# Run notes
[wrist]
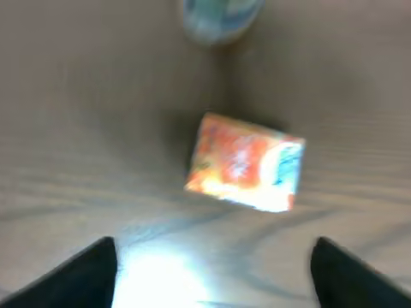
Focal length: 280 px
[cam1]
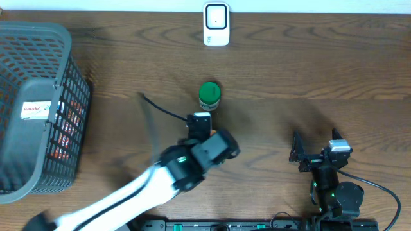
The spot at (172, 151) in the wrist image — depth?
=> The distance from the camera to the spot at (172, 151) in the wrist image is 21.1 cm.
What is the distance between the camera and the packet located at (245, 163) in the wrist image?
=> In camera coordinates, the packet located at (245, 163) in the wrist image has a depth of 17.7 cm.
